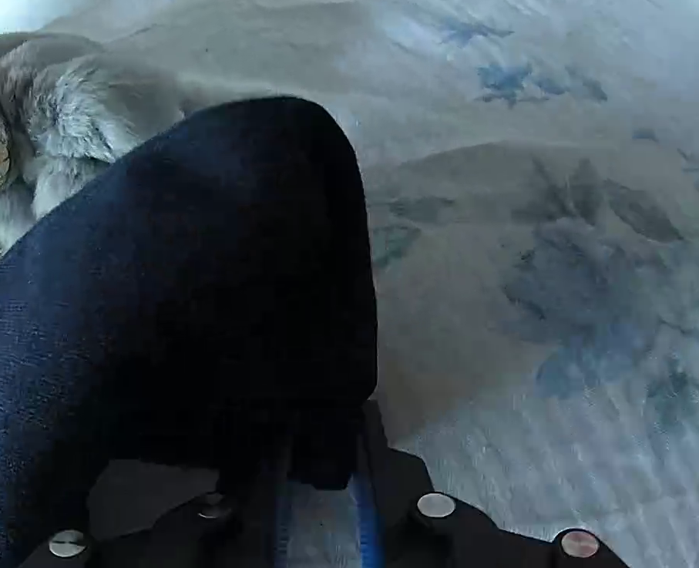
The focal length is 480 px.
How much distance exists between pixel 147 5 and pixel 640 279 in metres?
0.33

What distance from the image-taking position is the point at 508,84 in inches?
7.14

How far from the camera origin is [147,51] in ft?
0.78

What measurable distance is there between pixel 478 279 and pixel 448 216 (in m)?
0.03

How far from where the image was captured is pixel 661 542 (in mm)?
101

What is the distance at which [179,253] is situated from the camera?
0.09m

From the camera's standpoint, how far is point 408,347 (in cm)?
13.9

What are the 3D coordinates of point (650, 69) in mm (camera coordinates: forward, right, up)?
(179, 146, 103)

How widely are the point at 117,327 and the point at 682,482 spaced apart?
156 mm

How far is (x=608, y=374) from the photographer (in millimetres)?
126

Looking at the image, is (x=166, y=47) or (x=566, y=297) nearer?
(x=566, y=297)

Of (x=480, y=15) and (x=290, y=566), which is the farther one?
(x=480, y=15)

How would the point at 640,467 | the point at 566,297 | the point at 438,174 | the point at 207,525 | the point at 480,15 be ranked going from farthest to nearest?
1. the point at 480,15
2. the point at 438,174
3. the point at 566,297
4. the point at 640,467
5. the point at 207,525

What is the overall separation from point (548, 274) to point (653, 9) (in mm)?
204

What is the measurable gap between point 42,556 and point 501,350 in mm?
126

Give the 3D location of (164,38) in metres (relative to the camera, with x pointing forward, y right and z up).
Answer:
(0.240, -0.107, 0.147)

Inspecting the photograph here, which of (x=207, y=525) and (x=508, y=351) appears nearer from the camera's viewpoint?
(x=207, y=525)

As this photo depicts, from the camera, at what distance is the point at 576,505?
0.11m

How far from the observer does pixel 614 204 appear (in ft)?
0.49

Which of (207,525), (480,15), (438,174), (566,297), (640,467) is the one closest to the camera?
(207,525)

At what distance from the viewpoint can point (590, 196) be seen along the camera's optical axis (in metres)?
0.15

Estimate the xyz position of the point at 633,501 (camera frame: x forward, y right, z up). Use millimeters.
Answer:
(109, 83, -61)

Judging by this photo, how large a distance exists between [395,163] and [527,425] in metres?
0.10
